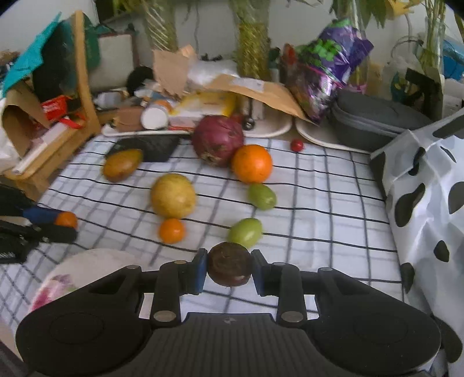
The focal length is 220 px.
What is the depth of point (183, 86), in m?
0.419
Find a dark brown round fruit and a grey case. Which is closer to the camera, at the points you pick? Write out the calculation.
Dark brown round fruit: pixel (230, 268), depth: about 12.8 cm
Grey case: pixel (377, 122), depth: about 25.2 cm
Comparison: 12.8 < 25.2
Answer: dark brown round fruit
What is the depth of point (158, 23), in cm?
37.2
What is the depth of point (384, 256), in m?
0.196
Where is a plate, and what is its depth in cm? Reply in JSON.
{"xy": [87, 267], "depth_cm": 19.8}
